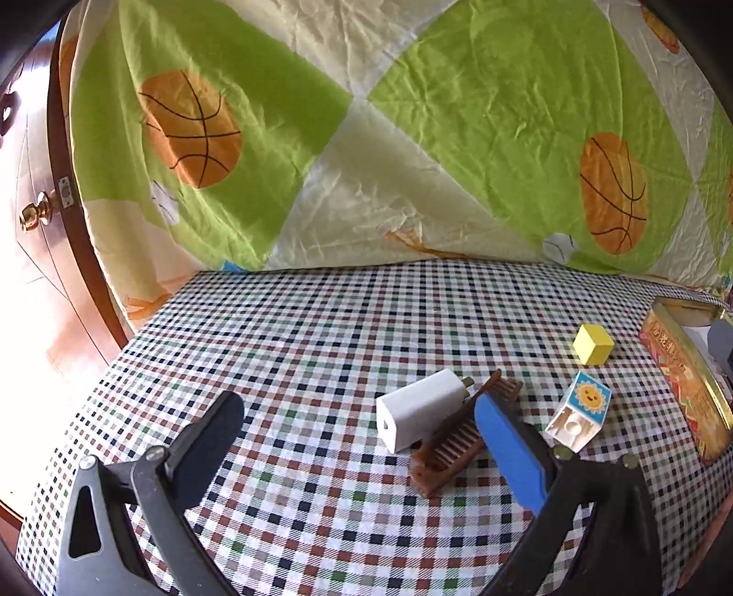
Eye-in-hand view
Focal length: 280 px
Q1. Can you measure the spot at (237, 268) to the spot at (217, 95)?
Options: 22 cm | 72 cm | 12 cm | 39 cm
A1. 22 cm

Q2. what is distance of the spot at (244, 251) to the camera
Options: 16 cm | 56 cm | 30 cm | 104 cm
A2. 30 cm

Q3. Not the pixel distance, the real one: how far is the spot at (438, 183) from the spot at (330, 231)?
Options: 27 cm | 13 cm
A3. 13 cm

Q4. Out of the spot at (237, 268) and the spot at (181, 353), which one is the farther away?
Options: the spot at (181, 353) | the spot at (237, 268)
A4. the spot at (237, 268)

Q5. Need depth of the spot at (330, 231) from the camera.
Options: 30 cm | 49 cm
A5. 30 cm

